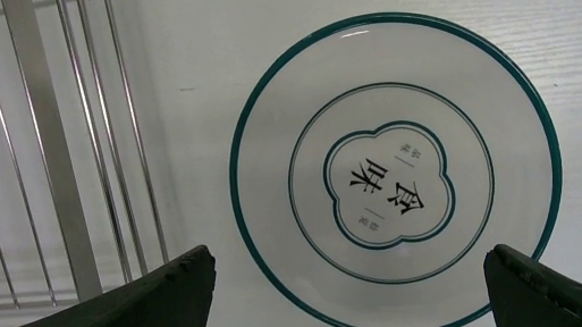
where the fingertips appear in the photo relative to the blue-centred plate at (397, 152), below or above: below
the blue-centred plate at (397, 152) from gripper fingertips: 113 millimetres
